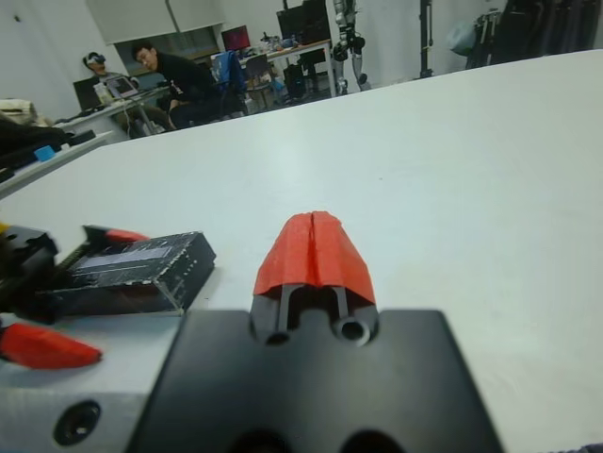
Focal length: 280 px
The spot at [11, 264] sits 18 cm from the camera.
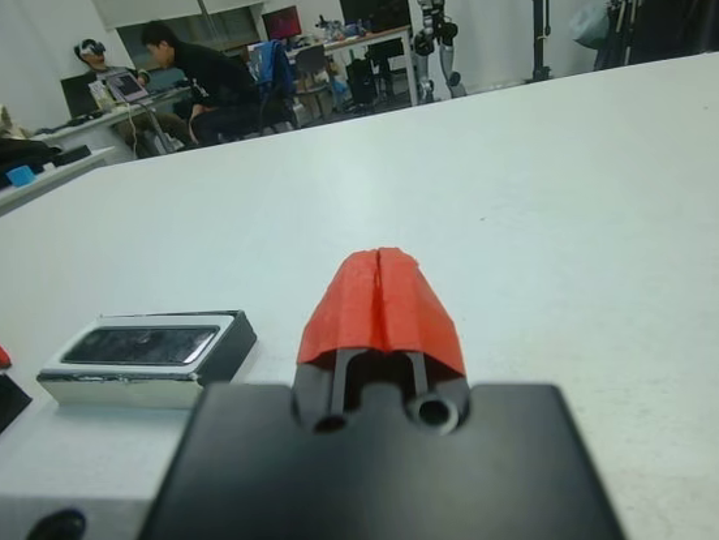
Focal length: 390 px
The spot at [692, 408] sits 12 cm from the camera.
